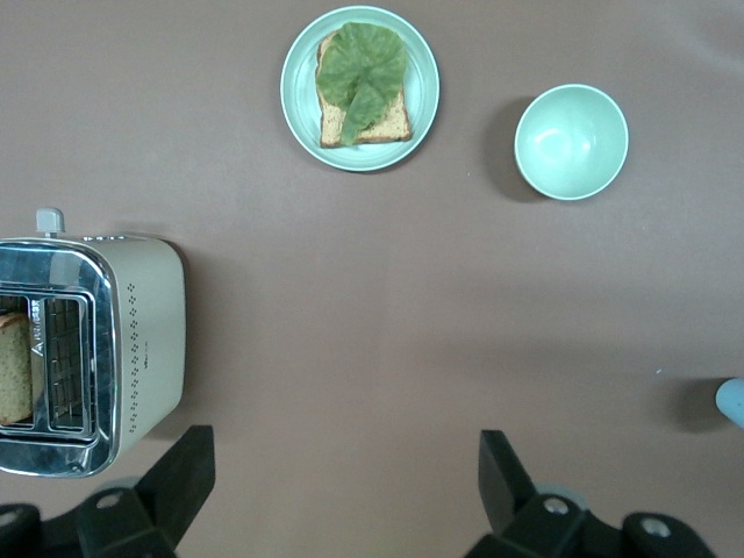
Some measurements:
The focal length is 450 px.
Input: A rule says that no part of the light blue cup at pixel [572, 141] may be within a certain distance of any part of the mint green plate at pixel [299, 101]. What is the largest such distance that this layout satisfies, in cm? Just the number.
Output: 10.0
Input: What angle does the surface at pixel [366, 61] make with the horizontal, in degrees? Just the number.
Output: 7
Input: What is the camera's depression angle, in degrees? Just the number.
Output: 83
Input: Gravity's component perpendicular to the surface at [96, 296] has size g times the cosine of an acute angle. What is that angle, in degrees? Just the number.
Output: 8
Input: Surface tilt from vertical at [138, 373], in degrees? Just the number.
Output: 1
